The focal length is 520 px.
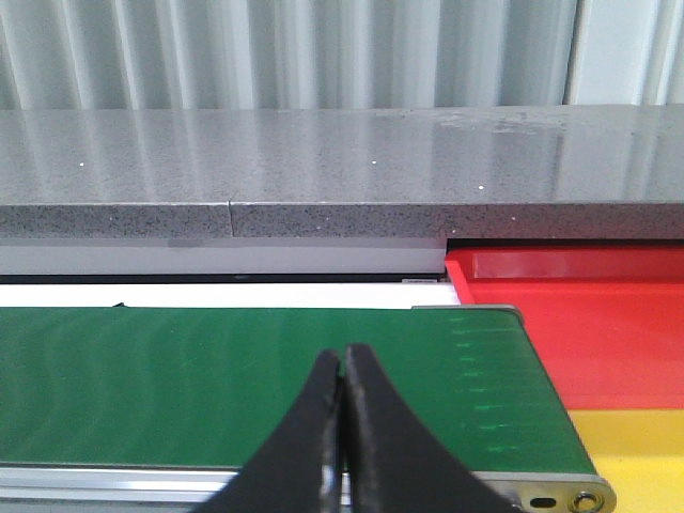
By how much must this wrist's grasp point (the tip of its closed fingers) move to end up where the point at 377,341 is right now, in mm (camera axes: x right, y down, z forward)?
(21, 31, 226)

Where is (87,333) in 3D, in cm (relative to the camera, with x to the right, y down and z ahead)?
(-17.5, 6.0, 35.8)

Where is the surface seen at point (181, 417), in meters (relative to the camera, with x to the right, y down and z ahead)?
(-0.088, 0.092, 0.282)

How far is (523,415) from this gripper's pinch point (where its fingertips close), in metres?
0.195

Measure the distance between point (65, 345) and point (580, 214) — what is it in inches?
17.80

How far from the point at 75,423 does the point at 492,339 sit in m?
0.249

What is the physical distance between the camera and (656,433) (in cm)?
32.7

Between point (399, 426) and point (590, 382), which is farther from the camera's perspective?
point (590, 382)

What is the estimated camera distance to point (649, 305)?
50.0 centimetres

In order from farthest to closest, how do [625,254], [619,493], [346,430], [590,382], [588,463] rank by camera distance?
[625,254]
[590,382]
[619,493]
[588,463]
[346,430]

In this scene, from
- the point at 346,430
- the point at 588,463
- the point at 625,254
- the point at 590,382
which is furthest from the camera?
the point at 625,254

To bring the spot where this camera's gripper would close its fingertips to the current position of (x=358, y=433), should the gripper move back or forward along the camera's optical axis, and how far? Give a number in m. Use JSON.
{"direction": "back", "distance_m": 0.035}

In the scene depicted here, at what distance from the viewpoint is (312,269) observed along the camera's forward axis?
0.572 metres

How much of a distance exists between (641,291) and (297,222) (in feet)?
1.152

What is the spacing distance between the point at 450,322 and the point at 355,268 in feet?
0.715

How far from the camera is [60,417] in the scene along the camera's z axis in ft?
0.928

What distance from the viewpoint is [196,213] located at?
0.536 metres

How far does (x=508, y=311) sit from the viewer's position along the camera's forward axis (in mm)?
372

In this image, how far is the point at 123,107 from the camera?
3.387ft

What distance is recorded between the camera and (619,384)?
39.2 cm

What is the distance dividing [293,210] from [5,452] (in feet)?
1.062

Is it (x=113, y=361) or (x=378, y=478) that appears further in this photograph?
(x=113, y=361)

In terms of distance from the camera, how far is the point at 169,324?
1.204 ft

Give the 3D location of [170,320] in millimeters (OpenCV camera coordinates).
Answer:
(-124, 53, 373)

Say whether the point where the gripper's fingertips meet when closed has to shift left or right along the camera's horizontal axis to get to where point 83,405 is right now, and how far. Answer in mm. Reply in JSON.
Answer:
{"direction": "left", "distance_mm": 145}

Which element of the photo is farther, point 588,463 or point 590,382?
point 590,382

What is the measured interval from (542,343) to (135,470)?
1.086 ft
